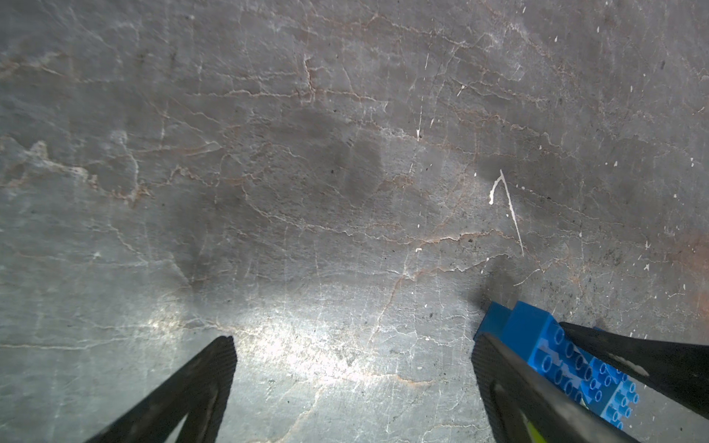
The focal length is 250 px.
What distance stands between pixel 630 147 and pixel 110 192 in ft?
1.322

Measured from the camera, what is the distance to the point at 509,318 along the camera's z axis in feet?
0.546

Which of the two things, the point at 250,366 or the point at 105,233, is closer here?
the point at 105,233

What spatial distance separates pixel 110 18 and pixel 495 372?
0.621ft

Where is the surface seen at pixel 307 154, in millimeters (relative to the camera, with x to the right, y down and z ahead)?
(-24, -28, 129)

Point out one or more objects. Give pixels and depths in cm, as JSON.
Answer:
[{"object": "thin white scratch", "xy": [510, 208], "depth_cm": 18.7}, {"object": "dark blue brick", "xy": [534, 334], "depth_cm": 15.0}]

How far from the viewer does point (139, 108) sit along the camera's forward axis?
10.2 centimetres

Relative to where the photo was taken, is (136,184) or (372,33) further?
(372,33)

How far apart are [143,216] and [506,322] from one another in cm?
21.5

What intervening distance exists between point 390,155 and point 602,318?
28.2 centimetres

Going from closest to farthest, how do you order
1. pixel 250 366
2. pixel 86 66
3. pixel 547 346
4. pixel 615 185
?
pixel 86 66, pixel 250 366, pixel 547 346, pixel 615 185

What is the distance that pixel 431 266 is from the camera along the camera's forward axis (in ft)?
0.538

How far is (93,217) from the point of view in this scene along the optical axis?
3.92 inches

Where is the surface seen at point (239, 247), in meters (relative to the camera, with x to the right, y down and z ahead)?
(-0.055, 0.016, 0.120)

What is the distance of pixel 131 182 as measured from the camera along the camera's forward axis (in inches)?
4.06

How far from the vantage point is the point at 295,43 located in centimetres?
12.3

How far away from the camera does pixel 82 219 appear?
0.098 metres

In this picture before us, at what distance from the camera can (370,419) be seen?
0.512 feet
